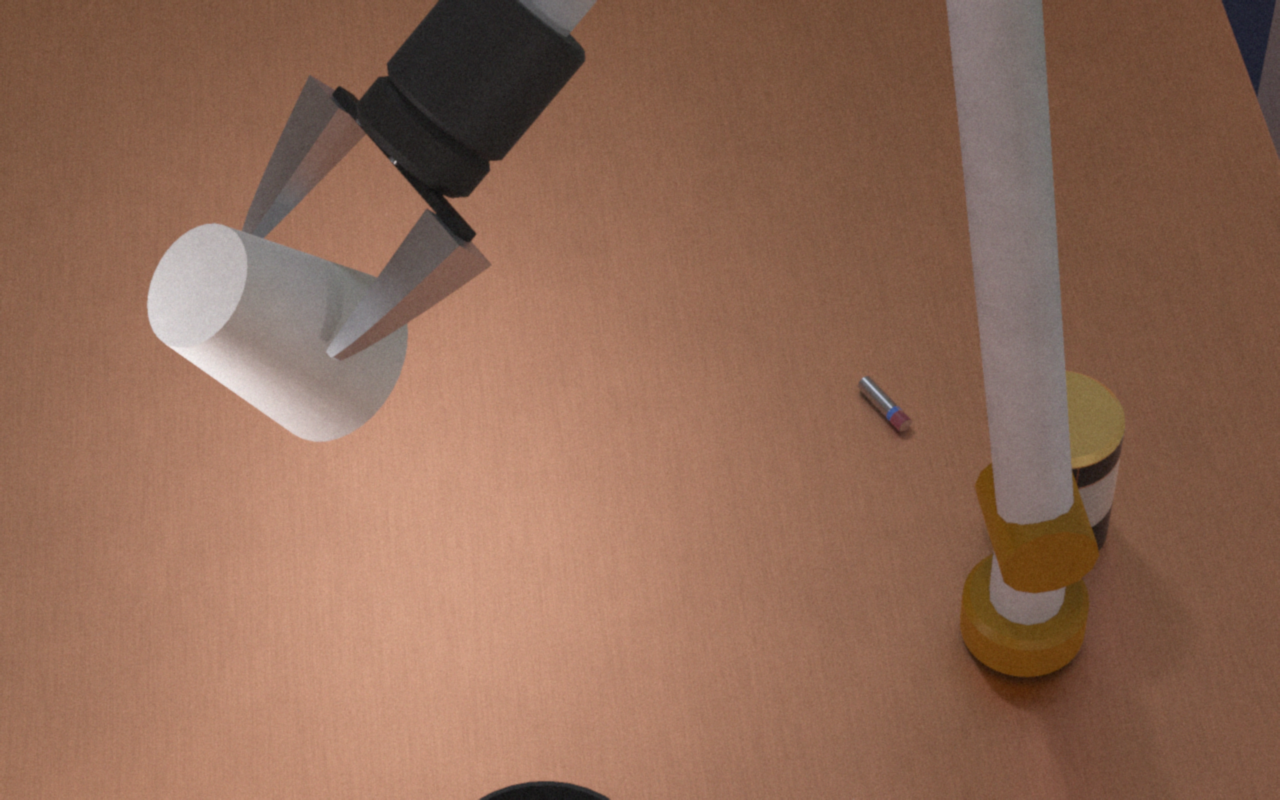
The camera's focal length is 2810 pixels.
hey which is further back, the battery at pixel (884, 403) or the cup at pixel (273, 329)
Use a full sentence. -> When the battery at pixel (884, 403) and the cup at pixel (273, 329) are compared by camera distance, the farther is the battery.
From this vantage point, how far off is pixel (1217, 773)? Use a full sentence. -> From where the picture was taken, pixel (1217, 773) is about 5.3 feet away.
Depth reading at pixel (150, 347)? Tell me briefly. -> Looking through the camera, pixel (150, 347) is about 6.0 feet away.
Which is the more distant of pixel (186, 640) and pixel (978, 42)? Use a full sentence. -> Comparing pixel (978, 42) and pixel (186, 640), the more distant object is pixel (186, 640).
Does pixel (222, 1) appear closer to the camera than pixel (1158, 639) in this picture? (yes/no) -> no
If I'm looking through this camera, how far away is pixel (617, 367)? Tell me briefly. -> The distance from the camera to pixel (617, 367) is 6.0 feet.
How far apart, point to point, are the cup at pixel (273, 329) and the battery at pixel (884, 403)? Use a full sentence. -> Taking depth into account, the cup at pixel (273, 329) and the battery at pixel (884, 403) are 1.9 feet apart.
